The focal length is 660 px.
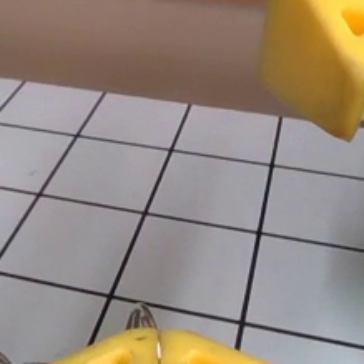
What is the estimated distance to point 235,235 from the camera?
56.3 cm

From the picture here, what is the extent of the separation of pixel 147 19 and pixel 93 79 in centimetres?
10.7

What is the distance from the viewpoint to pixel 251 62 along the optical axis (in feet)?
2.482

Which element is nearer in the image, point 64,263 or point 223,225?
point 64,263

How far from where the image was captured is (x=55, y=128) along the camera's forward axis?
686 millimetres

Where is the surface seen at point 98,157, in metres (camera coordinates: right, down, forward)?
(-0.083, -0.025, 0.647)

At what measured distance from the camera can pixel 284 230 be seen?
57.1 cm

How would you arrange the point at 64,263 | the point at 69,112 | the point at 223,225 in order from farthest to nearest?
the point at 69,112
the point at 223,225
the point at 64,263

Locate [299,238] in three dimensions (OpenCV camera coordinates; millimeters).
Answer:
(98, 46, 564)

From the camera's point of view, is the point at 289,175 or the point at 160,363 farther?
the point at 289,175

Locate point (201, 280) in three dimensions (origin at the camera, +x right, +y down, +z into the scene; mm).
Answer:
(15, 75, 522)

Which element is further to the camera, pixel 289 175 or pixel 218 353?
pixel 289 175

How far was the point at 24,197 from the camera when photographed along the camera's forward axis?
0.594 metres

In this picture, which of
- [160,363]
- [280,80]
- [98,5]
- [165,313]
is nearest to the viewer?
[160,363]

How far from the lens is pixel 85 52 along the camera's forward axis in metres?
0.793

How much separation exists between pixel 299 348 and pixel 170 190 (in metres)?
0.197

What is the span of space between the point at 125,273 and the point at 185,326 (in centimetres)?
6.9

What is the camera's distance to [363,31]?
0.120 meters

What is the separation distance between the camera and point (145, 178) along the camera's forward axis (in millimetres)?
622

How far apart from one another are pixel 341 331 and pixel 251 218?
13.2 centimetres

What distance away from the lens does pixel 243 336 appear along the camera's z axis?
481 millimetres

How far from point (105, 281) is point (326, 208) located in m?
0.210

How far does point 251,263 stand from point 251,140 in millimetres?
178
